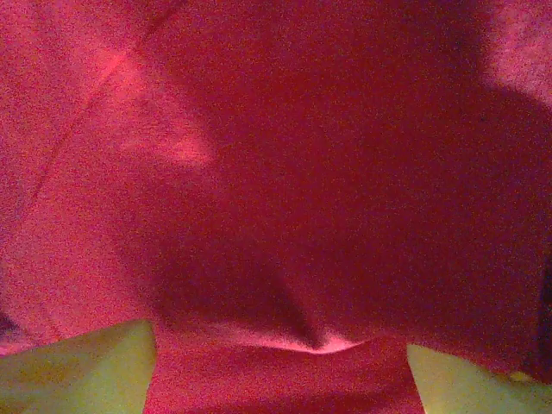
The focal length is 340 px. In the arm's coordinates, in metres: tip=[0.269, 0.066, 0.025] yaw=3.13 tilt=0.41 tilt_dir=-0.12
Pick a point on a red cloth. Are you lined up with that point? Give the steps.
Red cloth: at (285, 172)
Spot straight below the gripper: (286, 327)
Gap right in the image: about -0.004 m
Gap up in the image: about 0.043 m
Image right, in the arm's axes = (cos(yaw), sin(yaw)) = (cos(3.13), sin(3.13)) = (-1.000, 0.012)
Image up, in the arm's axes = (-sin(yaw), cos(yaw)) = (-0.012, -1.000)
Move = gap right * image right + gap up * image up = -0.004 * (-1.000, 0.012) + 0.043 * (-0.012, -1.000) = (0.003, -0.043) m
Goal = tip + move = (0.269, 0.066) + (0.003, -0.043) = (0.272, 0.023) m
Length of the move = sqrt(0.003^2 + (-0.043)^2) = 0.043 m
Lined up (within 0.02 m)? 0.043 >= 0.02, so no
